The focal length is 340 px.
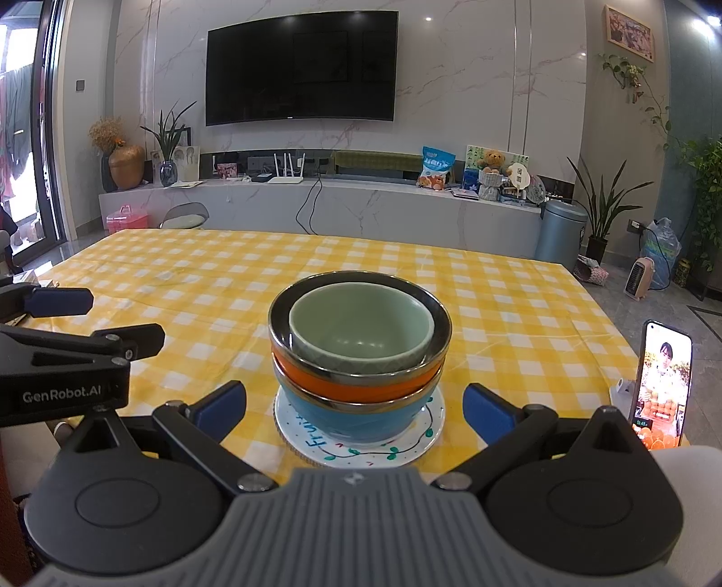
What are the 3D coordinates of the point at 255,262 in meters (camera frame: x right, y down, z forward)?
(-0.182, -0.075, 0.588)

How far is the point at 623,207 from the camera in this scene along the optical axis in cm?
136.8

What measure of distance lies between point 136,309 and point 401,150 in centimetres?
180.8

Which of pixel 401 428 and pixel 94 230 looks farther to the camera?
pixel 94 230

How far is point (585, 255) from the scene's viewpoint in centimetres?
174.5

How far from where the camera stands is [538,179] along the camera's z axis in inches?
68.79

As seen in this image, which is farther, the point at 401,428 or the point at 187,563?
the point at 401,428

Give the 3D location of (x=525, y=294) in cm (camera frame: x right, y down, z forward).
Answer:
(28.8, -1.7, 52.8)

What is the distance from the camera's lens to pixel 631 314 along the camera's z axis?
1.302m

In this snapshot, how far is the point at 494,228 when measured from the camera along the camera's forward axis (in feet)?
5.689

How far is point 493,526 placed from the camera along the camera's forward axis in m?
0.043

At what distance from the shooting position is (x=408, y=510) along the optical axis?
49 mm

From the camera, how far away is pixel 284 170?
1.964 metres

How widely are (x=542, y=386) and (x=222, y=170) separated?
2319mm

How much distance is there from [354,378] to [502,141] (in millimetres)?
2035

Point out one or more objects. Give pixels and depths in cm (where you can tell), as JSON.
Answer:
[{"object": "table", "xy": [190, 271], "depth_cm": 55.0}, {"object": "phone", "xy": [664, 383]}, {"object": "white plate", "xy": [419, 440], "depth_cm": 25.4}]

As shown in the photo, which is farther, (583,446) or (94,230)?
(94,230)

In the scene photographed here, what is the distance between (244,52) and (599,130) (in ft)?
7.490
